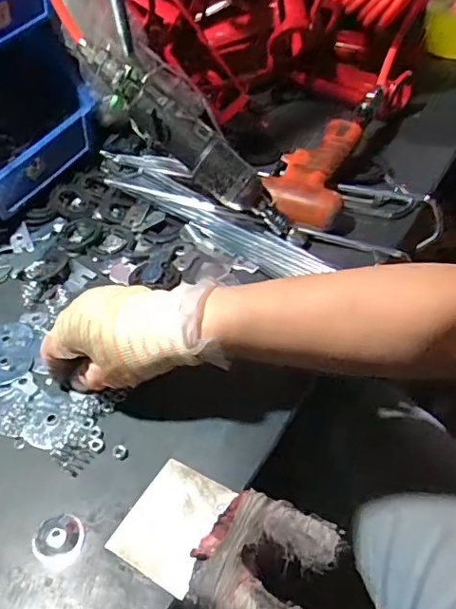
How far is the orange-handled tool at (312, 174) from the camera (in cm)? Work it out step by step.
Edge pixels: (363, 128), (279, 212)
True size parallel to the image plane: about 12.1 cm
Apparent size = sqrt((363 - 279)^2 + (212 - 128)^2) = 119 px
Focal length: about 540 px
Distance from the camera = focal length * true size / apparent size = 540 * 12.1 / 119 = 54.9 cm
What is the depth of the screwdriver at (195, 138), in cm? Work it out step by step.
Edge pixels: (75, 46), (290, 228)
True size parallel to the image plane: about 25.4 cm
Apparent size = sqrt((290 - 75)^2 + (228 - 46)^2) = 282 px
Distance from the camera = focal length * true size / apparent size = 540 * 25.4 / 282 = 48.6 cm
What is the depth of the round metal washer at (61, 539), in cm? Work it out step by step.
Edge pixels: (59, 514), (59, 570)
True size parallel to the image plane: about 3.7 cm
Apparent size = 570 - 514 = 56 px
Distance from the camera = focal length * true size / apparent size = 540 * 3.7 / 56 = 35.7 cm
